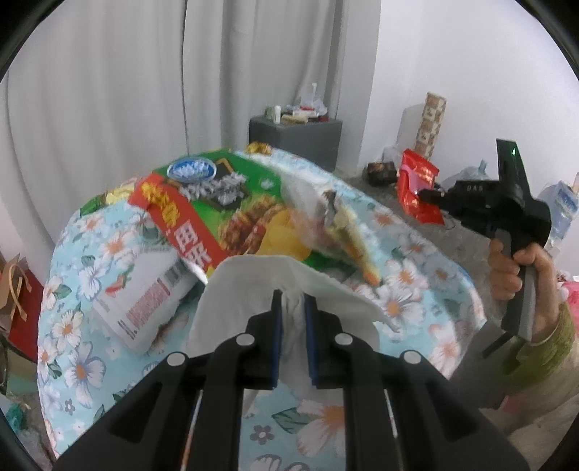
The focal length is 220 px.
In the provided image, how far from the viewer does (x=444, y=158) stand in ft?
4.182

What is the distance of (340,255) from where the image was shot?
204mm

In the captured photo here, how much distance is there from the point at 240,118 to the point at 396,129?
1.244 metres

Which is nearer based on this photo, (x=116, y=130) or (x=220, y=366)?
(x=220, y=366)

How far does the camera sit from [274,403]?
0.138 m

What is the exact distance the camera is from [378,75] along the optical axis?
102.3 centimetres

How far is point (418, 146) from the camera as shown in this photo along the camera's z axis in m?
1.311

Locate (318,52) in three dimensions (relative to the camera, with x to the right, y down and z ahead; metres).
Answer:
(0.204, -1.275, 1.072)

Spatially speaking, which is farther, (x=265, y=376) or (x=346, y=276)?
(x=346, y=276)

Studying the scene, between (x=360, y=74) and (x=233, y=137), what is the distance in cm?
91.3

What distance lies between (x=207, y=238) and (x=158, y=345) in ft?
0.357

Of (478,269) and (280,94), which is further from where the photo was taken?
(280,94)

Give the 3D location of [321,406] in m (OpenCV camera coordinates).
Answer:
(0.026, 0.123, 0.136)

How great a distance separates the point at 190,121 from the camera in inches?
35.27

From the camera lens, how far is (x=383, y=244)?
286mm

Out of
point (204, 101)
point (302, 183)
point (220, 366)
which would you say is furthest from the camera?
point (204, 101)

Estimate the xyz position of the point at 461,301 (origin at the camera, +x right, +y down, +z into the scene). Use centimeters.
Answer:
(22.3, 7.4, 21.6)

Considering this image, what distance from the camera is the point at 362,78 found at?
1.073 metres

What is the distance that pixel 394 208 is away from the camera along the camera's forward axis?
1.211 metres

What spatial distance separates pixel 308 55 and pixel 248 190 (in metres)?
1.447

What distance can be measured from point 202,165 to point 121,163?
0.903m

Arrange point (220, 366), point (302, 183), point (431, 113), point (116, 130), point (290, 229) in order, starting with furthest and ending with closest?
point (431, 113) → point (116, 130) → point (302, 183) → point (290, 229) → point (220, 366)

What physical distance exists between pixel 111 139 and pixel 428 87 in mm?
2014
